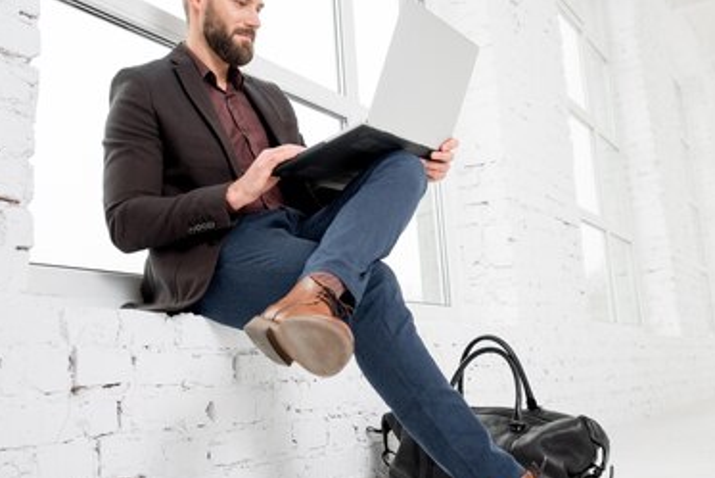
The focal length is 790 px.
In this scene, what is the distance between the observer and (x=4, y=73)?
52.2 inches

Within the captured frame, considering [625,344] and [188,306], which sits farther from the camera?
[625,344]

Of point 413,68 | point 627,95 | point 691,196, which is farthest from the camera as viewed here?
point 691,196

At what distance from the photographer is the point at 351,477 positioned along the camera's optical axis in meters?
1.99

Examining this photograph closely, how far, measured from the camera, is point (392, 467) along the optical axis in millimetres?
1904

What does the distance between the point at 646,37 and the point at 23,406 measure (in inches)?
226

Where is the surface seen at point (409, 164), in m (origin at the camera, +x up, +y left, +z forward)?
(0.14, -0.10, 1.49)

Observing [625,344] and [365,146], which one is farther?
[625,344]

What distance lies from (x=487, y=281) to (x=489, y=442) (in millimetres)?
1689

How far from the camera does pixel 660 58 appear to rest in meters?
6.42

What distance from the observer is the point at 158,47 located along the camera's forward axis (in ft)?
6.41

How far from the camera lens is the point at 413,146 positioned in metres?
1.51

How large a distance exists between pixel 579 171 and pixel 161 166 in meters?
3.51

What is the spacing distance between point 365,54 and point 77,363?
1830mm

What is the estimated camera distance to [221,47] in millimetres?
1764

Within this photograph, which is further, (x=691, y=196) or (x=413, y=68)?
(x=691, y=196)

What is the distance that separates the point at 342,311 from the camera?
50.6 inches

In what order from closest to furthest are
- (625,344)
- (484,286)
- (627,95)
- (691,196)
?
(484,286), (625,344), (627,95), (691,196)

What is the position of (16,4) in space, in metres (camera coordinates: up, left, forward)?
(0.40, 0.58, 1.36)

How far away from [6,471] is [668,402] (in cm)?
436

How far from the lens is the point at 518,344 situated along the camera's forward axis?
2.91m

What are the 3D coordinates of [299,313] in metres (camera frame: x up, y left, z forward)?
(-0.11, 0.08, 1.17)

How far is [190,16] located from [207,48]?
3.4 inches
